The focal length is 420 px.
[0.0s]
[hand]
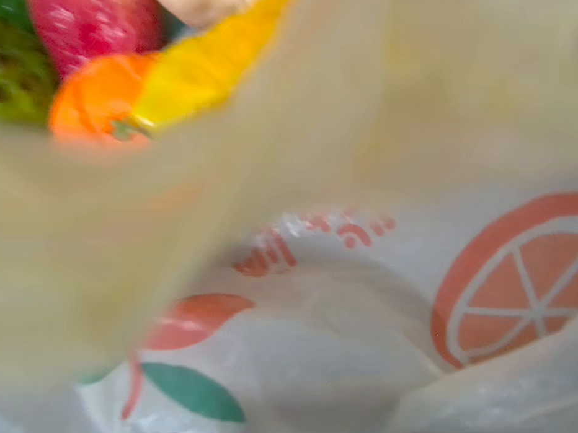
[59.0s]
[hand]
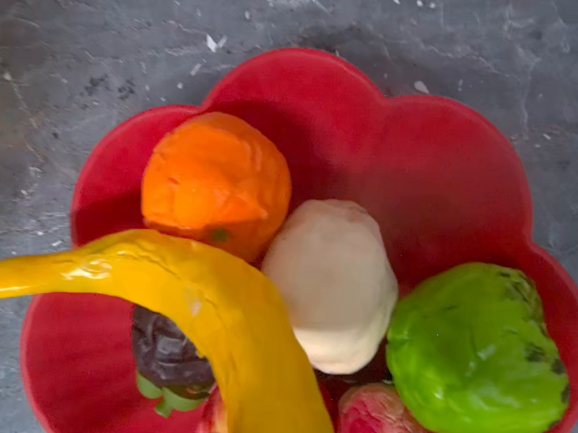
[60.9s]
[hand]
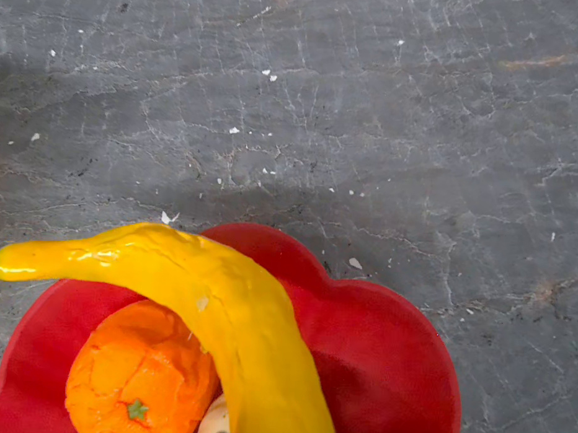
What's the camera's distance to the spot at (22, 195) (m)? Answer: Around 0.281 m.
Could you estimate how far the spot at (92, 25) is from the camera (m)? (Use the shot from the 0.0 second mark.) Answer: Around 0.174 m.
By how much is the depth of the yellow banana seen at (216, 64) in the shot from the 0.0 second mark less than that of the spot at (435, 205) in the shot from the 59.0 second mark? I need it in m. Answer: 0.077 m.
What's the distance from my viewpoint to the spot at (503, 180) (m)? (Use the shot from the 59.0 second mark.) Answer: Around 0.191 m.
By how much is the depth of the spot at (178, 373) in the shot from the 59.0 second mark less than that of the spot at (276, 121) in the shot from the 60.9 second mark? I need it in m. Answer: 0.118 m.
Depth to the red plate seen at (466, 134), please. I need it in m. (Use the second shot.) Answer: Around 0.194 m.
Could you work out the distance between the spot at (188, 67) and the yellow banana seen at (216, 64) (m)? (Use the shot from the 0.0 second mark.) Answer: Around 0.009 m.
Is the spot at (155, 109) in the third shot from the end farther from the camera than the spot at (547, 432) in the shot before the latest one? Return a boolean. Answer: False
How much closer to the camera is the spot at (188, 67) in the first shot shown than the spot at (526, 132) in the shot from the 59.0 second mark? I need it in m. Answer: 0.100 m.
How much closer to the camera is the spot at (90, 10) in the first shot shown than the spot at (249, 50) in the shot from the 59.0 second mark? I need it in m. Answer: 0.079 m.
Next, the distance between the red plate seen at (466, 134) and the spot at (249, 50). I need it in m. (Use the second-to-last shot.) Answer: Around 0.135 m.
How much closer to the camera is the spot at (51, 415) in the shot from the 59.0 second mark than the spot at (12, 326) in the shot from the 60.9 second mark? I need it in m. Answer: 0.054 m.
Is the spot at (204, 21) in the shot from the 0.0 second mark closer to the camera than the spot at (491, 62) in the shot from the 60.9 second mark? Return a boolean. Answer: True
